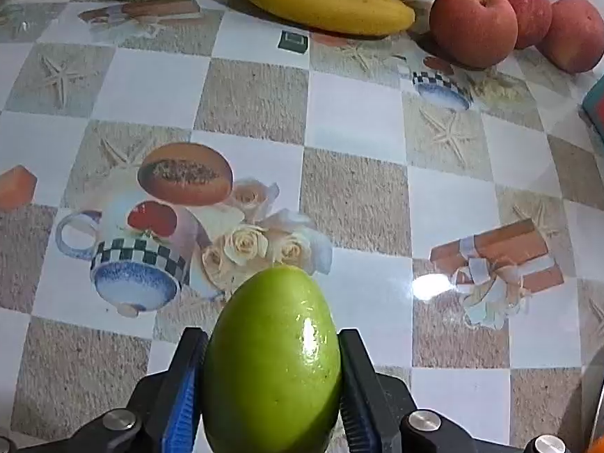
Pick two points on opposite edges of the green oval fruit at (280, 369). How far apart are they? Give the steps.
Real size ≈ 3.2 cm
Opposite edges: (204, 363), (341, 374)
Size in the image = sqrt((341 - 204)^2 + (374 - 363)^2) = 137 px
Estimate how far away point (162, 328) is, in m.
0.202
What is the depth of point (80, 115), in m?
0.245
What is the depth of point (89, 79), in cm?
25.6
